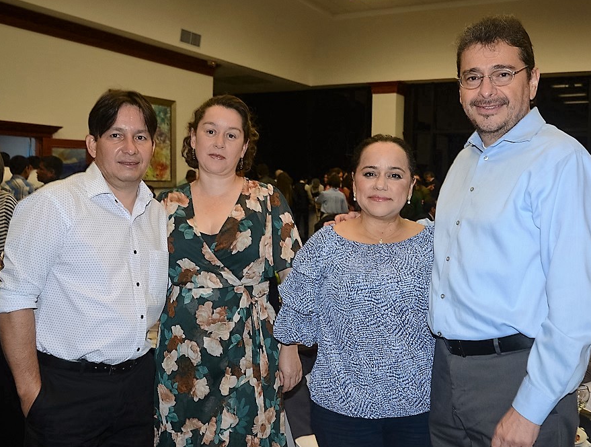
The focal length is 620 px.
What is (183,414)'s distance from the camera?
239cm

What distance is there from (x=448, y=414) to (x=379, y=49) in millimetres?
13530

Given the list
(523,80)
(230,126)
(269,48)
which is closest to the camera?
(523,80)

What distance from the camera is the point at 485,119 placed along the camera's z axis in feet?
5.91

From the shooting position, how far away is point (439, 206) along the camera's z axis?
204 centimetres

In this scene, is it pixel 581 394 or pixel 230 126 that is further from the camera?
pixel 581 394

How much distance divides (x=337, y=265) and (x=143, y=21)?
901 cm

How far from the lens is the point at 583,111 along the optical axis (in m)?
13.7

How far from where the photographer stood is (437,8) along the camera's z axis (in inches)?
535

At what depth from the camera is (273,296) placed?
3.34m

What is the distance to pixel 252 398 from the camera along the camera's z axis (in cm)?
243

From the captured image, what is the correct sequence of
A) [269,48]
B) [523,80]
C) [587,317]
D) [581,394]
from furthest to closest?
[269,48]
[581,394]
[523,80]
[587,317]

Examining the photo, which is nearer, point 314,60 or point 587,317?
point 587,317

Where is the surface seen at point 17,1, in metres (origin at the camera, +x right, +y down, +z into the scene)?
(-3.61, -2.88, 8.12)

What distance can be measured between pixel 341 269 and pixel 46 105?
26.5 ft

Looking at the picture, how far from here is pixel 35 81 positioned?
28.9 ft

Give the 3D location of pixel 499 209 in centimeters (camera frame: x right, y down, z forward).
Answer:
(56, -4, 170)

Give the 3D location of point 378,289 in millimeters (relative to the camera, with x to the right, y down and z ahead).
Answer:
(273, 216, 2020)

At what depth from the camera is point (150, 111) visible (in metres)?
2.29

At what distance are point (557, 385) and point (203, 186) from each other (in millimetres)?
1568

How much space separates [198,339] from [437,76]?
1266cm

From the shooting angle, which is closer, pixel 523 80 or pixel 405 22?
pixel 523 80

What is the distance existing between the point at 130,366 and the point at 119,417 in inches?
6.9
